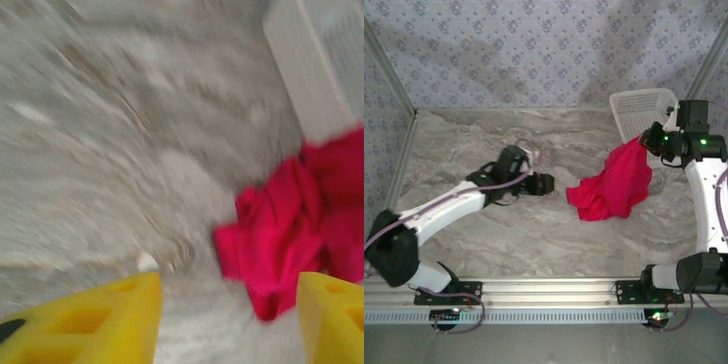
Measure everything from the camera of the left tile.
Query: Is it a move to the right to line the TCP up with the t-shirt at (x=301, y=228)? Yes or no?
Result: Yes.
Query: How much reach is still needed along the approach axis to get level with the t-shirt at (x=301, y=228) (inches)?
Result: 10.2
